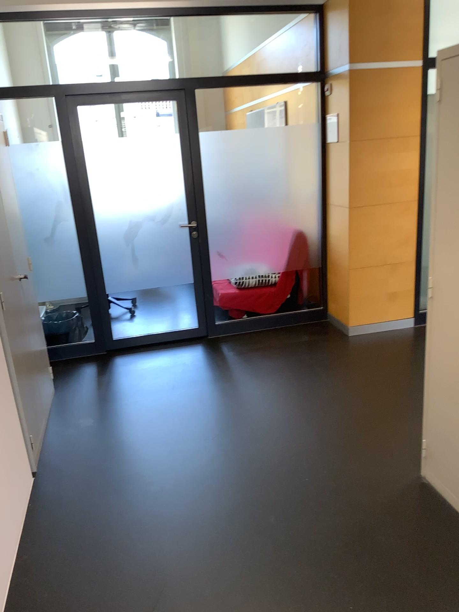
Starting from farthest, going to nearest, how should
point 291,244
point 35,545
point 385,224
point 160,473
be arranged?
point 291,244, point 385,224, point 160,473, point 35,545

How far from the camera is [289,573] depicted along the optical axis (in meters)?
1.96

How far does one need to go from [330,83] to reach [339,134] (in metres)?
0.50

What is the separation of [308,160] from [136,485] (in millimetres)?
3015

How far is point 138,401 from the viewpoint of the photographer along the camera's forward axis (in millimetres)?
3434

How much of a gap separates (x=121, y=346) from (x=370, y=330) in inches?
84.1

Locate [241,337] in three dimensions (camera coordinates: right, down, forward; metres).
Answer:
(0.11, 0.33, 4.45)

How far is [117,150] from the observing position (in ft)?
13.2

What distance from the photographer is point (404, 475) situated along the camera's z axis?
8.14 ft

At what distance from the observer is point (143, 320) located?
452cm

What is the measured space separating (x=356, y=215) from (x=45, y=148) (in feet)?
8.11

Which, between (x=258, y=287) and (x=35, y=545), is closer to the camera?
(x=35, y=545)

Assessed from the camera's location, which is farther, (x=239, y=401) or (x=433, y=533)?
(x=239, y=401)

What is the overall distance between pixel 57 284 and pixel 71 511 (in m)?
2.20

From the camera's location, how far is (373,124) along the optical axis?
154 inches

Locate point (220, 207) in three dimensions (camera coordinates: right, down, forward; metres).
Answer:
(-0.07, -0.78, 4.31)

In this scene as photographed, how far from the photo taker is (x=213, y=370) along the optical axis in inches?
151

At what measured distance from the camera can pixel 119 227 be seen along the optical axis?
4.18 metres

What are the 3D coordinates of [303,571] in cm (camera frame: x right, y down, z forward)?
(29, 106, 197)

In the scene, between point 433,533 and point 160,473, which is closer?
point 433,533

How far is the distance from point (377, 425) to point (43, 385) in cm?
207

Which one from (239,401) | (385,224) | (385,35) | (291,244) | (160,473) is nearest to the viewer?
(160,473)

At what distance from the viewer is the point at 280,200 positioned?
4406 mm
